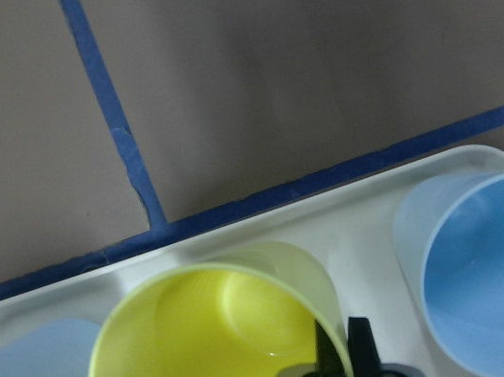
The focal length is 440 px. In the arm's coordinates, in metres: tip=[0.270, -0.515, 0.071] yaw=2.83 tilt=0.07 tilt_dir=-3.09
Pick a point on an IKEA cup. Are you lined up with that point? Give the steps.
IKEA cup: at (43, 365)
Spot straight below the gripper: (330, 308)
Error right in the image ≈ -0.114 m
Error up in the image ≈ -0.011 m
Image right, in the arm's axes = (cos(yaw), sin(yaw)) = (cos(2.83), sin(2.83)) = (-0.952, 0.307)
Image up, in the arm's axes = (-sin(yaw), cos(yaw)) = (-0.307, -0.952)
Move = error right * image right + error up * image up = -0.114 * (-0.952, 0.307) + (-0.011) * (-0.307, -0.952) = (0.112, -0.025) m
New position = tip + move = (0.270, -0.515) + (0.112, -0.025) = (0.382, -0.540) m
Length of the move = sqrt(0.112^2 + (-0.025)^2) = 0.115 m
Lined up (within 0.02 m)? 0.115 >= 0.02, so no
